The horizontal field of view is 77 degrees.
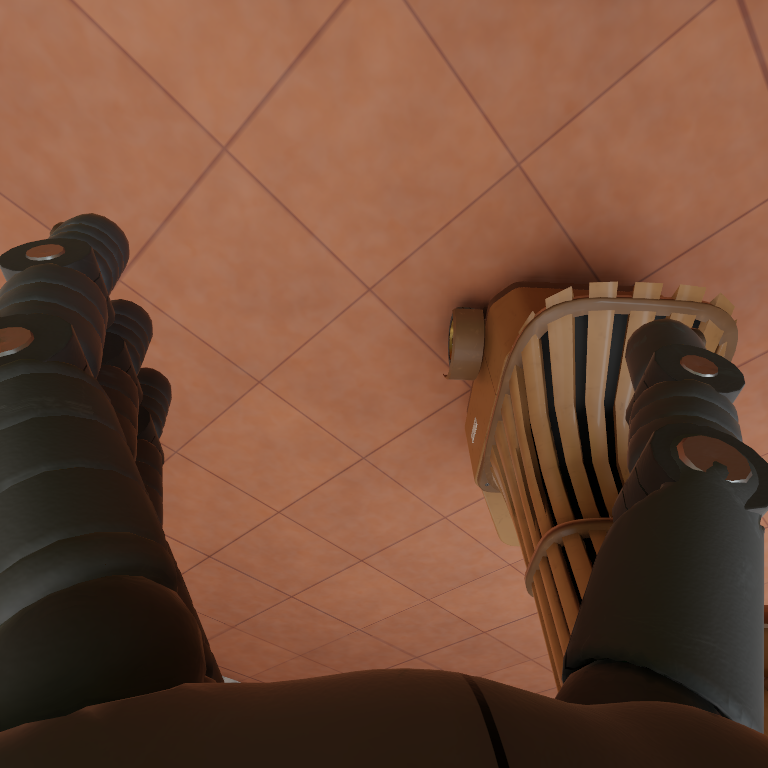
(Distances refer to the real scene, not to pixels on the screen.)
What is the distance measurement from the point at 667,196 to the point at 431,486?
849 mm

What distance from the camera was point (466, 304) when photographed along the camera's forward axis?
954 mm

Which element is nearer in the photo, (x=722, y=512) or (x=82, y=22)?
(x=722, y=512)

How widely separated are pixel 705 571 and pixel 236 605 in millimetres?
1907

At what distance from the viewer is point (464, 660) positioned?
6.586ft

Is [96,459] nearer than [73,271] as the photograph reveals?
Yes

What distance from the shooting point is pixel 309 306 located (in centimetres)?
95.7

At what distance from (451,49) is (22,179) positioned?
28.69 inches

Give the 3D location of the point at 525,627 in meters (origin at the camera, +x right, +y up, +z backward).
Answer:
(0.538, -0.925, -1.820)

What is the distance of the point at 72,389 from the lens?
6.4cm

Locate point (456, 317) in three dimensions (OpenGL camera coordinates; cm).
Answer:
(13.0, 11.9, -86.0)

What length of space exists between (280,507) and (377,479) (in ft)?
0.993

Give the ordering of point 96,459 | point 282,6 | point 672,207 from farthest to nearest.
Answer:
point 672,207 > point 282,6 > point 96,459

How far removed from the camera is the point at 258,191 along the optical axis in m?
0.818

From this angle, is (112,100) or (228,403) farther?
(228,403)

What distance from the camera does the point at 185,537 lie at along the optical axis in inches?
57.27

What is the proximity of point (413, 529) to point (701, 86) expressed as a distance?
1195 mm

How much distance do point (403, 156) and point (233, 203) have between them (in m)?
0.303

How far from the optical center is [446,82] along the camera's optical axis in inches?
28.28

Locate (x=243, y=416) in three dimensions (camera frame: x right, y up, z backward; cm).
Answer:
(-33.5, -7.8, -114.3)

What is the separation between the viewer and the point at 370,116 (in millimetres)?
747

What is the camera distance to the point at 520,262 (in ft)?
2.946

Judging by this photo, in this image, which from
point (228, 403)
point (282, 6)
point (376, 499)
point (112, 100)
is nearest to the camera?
point (282, 6)
